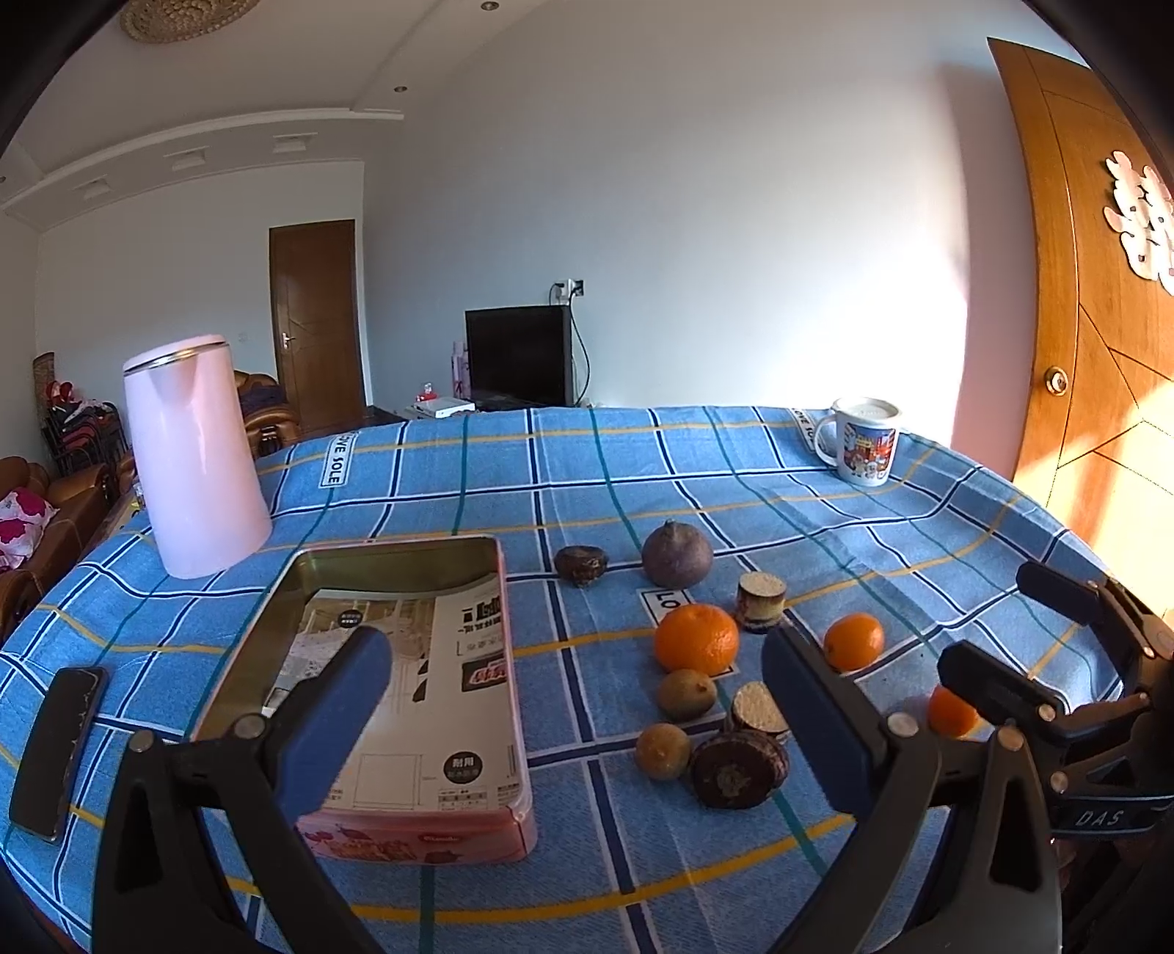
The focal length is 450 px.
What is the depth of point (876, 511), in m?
0.416
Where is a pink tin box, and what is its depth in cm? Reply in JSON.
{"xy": [412, 830], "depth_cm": 11.7}
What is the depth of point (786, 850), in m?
0.129
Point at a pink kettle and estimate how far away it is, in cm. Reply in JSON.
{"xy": [193, 456], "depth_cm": 28.8}
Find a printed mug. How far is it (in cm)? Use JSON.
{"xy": [866, 441], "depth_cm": 45.9}
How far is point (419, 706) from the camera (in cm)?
21.3
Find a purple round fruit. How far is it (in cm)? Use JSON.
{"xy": [677, 555], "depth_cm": 29.4}
